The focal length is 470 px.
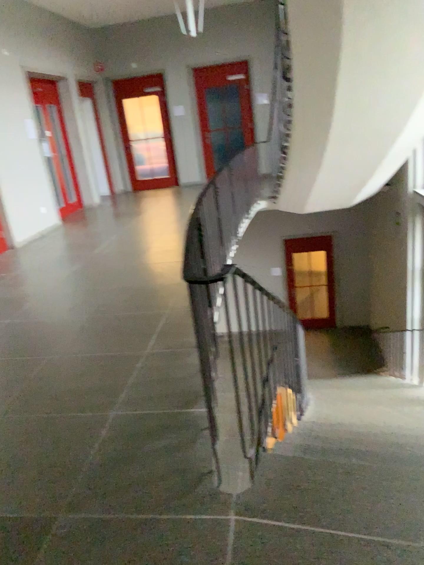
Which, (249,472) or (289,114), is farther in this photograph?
(289,114)

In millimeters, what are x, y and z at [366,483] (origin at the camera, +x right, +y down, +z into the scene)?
(603, 803, 1821)

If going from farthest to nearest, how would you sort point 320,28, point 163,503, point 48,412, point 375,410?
point 375,410
point 320,28
point 48,412
point 163,503

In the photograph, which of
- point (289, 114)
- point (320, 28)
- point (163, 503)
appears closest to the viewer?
point (163, 503)

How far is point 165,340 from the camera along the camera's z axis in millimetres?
3182

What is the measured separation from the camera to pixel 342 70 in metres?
3.88

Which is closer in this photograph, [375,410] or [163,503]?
[163,503]

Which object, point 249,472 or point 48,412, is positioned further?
point 48,412

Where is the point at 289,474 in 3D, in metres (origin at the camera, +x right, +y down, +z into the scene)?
(0.32, 0.80, 1.89)

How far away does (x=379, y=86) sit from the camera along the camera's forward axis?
4.10 meters

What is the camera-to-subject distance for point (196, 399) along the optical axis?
2.48 meters

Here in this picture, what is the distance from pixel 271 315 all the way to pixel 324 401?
185 centimetres

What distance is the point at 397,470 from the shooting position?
1.91 m

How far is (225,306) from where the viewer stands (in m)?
2.29

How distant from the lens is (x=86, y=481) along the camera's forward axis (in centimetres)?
200

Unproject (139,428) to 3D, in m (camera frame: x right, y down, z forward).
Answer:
(-0.35, 0.75, 2.31)

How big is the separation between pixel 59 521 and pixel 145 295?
93.1 inches

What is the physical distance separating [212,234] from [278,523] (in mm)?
2756

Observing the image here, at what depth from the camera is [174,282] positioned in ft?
14.0

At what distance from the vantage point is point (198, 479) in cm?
196

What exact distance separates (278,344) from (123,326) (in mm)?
1199

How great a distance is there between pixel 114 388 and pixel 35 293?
213 cm

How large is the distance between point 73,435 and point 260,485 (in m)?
1.00
